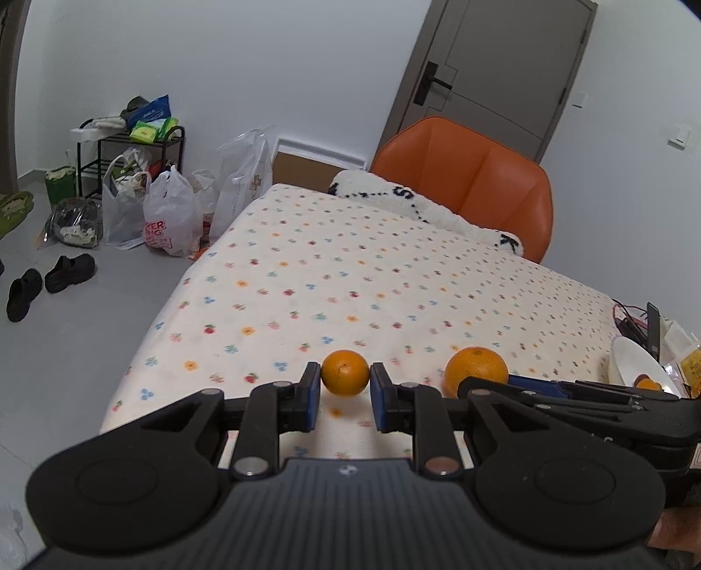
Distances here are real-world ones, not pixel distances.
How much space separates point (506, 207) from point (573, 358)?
1.742 feet

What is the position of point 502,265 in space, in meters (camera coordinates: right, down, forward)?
(0.229, -0.042, 0.447)

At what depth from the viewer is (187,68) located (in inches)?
47.31

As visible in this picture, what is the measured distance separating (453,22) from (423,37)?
0.591 feet

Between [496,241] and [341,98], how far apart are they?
3.689 feet

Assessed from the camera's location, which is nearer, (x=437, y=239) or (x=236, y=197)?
(x=437, y=239)

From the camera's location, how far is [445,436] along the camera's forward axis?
0.236 ft

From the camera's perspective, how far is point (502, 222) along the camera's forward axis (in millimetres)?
739

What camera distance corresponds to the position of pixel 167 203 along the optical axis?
1.130 metres

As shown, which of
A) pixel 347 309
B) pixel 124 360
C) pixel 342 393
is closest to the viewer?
pixel 342 393

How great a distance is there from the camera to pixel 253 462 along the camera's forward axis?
0.061 m

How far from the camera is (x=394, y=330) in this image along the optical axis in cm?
25.3

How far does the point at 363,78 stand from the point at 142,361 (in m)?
1.566

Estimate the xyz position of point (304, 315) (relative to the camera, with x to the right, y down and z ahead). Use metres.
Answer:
(-0.032, 0.016, 0.238)

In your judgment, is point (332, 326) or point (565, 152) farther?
point (565, 152)

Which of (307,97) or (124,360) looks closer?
(124,360)

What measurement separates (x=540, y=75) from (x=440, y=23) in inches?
23.74

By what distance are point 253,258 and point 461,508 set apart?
257 millimetres

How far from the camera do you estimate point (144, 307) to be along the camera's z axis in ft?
3.537

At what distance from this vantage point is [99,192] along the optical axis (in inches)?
57.15

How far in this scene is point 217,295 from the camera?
224 mm

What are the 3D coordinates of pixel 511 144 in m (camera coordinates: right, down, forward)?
(0.872, -0.798, 1.464)

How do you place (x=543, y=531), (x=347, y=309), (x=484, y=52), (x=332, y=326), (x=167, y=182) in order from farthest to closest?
(x=484, y=52), (x=167, y=182), (x=347, y=309), (x=332, y=326), (x=543, y=531)
